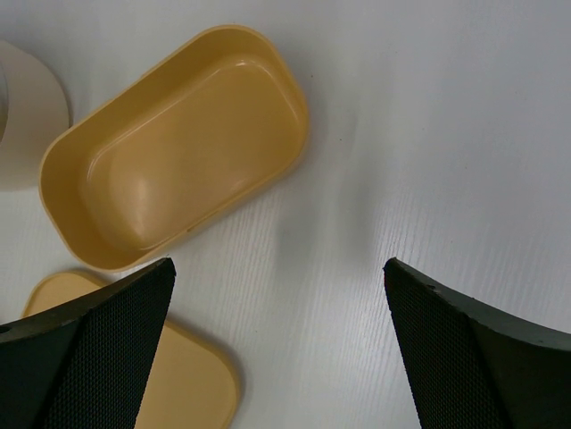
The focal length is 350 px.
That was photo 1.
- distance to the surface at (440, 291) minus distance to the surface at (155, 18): -15.8 centimeters
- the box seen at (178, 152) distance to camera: 26.2 centimeters
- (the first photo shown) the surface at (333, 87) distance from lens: 24.8 centimeters
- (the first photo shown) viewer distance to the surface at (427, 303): 10.5 centimeters
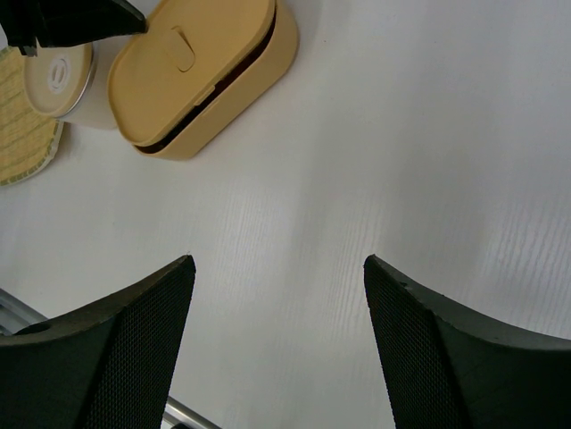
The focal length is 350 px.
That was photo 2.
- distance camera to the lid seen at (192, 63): 29.4 centimeters
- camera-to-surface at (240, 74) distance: 27.5 centimeters
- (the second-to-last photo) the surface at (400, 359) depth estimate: 25.1 centimeters
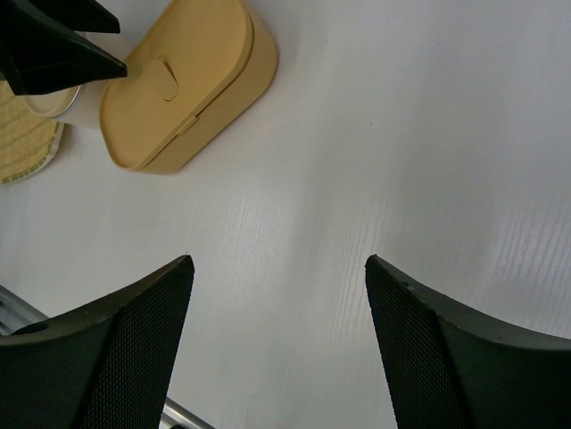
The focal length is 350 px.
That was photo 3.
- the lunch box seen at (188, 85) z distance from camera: 29.3 centimeters
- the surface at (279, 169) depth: 30.5 centimeters
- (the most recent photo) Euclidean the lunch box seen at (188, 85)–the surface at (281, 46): 8.9 centimeters
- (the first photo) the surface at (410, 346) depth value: 11.9 centimeters
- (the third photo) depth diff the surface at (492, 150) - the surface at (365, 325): -3.8 centimeters
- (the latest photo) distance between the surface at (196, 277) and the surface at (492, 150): 27.5 centimeters
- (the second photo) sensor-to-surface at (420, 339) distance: 9.1 centimeters
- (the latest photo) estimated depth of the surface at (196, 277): 34.8 centimeters
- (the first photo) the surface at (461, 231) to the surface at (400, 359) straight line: 10.2 centimeters
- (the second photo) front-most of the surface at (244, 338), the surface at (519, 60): the surface at (519, 60)
